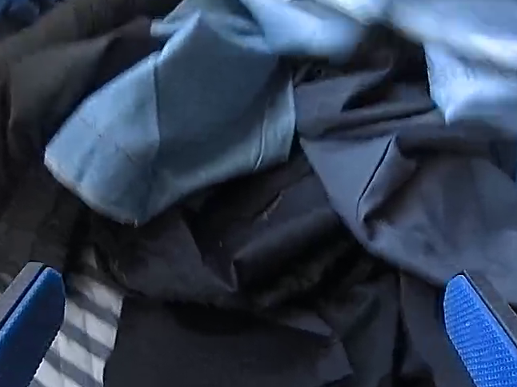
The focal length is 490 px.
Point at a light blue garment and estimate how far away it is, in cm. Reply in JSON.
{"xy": [201, 113], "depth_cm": 26.5}
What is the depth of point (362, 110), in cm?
25.5
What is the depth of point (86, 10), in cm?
37.3
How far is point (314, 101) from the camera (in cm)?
26.5
